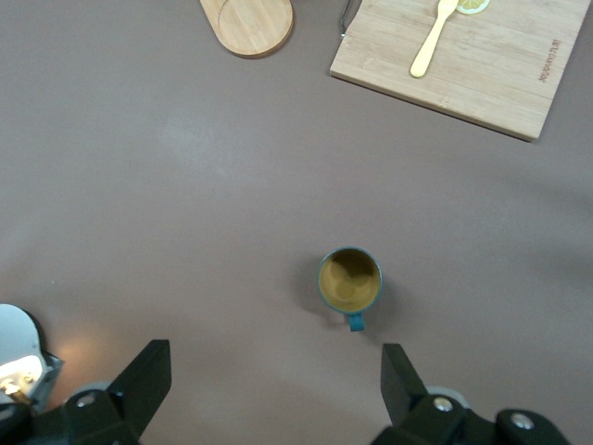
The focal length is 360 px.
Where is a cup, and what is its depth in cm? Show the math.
Pixel: (348, 277)
Opposite edges: (335, 310), (363, 250)
Apparent span = sqrt((363 - 335)^2 + (310 - 250)^2) = 66 px
Actual span: about 8.4 cm
Distance from the camera = focal length * actual span / apparent span = 360 * 8.4 / 66 = 45.8 cm
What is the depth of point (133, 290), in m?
0.580
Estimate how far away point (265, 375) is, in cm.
53.6
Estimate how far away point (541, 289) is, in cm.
50.8
